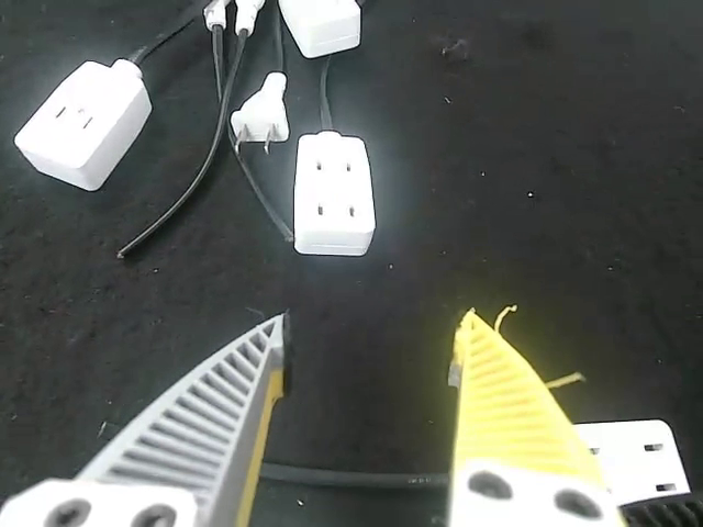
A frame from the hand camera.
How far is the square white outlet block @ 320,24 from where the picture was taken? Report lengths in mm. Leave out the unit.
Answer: 241
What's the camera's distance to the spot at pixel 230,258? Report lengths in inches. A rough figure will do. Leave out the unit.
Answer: 8
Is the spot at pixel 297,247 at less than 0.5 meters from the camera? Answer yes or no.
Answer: Yes
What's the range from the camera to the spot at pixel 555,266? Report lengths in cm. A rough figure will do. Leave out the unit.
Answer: 21
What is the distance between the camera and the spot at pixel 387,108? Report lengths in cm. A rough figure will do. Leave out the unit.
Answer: 25
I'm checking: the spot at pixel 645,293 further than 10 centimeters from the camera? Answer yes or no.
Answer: Yes
